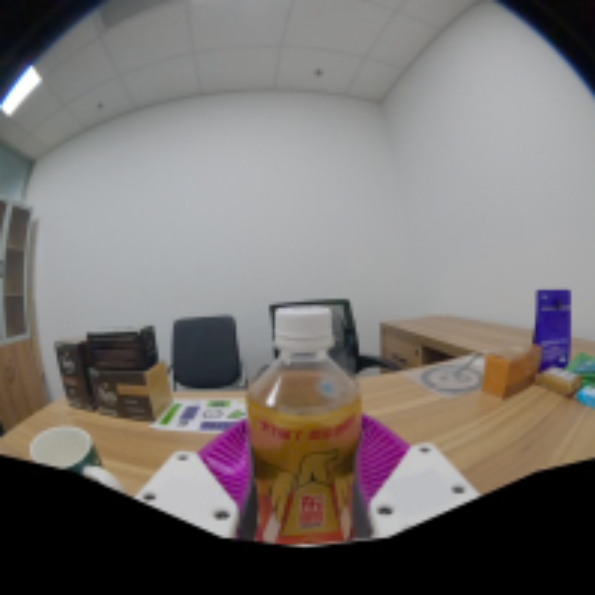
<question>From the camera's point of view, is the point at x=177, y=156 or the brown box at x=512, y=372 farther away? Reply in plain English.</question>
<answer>Seen from the camera, of the brown box at x=512, y=372 and the point at x=177, y=156 the further one is the point at x=177, y=156.</answer>
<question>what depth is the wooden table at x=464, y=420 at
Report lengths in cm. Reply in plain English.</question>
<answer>The wooden table at x=464, y=420 sits 31.7 cm from the camera.</answer>
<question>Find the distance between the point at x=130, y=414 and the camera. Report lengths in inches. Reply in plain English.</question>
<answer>From the lens, the point at x=130, y=414 is about 14.6 in away.</answer>
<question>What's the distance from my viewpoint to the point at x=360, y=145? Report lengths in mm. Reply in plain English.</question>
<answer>The point at x=360, y=145 appears at a camera distance of 1663 mm.</answer>
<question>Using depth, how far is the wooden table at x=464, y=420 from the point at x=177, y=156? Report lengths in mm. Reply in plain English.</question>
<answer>The vector from the wooden table at x=464, y=420 to the point at x=177, y=156 has a length of 1951 mm.</answer>
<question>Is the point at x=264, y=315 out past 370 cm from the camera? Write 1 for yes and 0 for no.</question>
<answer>0</answer>
